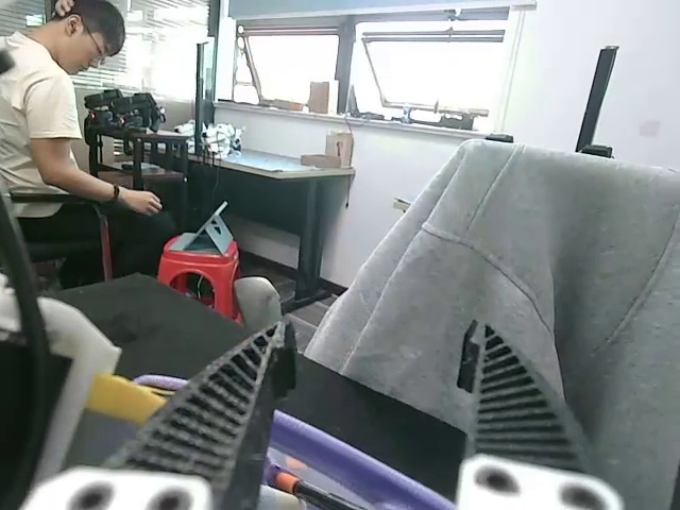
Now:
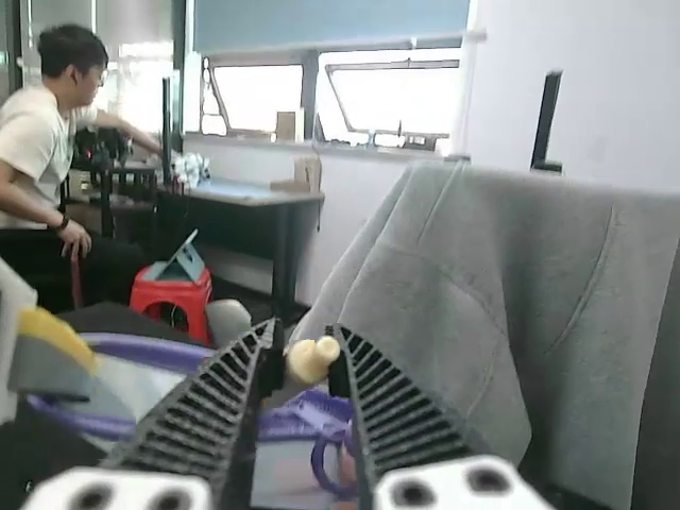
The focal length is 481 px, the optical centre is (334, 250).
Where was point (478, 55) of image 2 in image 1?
[525, 26]
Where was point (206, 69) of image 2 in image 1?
[240, 36]
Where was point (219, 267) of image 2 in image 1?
[246, 240]
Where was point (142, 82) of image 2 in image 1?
[176, 48]
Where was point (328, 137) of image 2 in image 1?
[362, 110]
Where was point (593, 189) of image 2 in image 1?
[664, 180]
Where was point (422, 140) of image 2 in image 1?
[459, 117]
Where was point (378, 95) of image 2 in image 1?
[416, 68]
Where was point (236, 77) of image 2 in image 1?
[270, 45]
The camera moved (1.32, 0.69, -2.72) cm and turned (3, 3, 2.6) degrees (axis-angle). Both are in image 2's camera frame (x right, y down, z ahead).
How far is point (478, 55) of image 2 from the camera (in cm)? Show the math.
Match in image 1: (525, 26)
Lens distortion: small
Without the rotation = (525, 26) rotated by (-3, -3, -2.6) degrees = (483, 52)
Parallax in x = 483 − 478 = 5 px, too small to triangulate
Depth ≈ 213.9 cm
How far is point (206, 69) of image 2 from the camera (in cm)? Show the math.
Match in image 1: (240, 36)
Lens distortion: small
Without the rotation = (240, 36) rotated by (-3, -3, -2.6) degrees = (207, 68)
Parallax in x = 207 − 206 = 1 px, too small to triangulate
Depth ≈ 326.8 cm
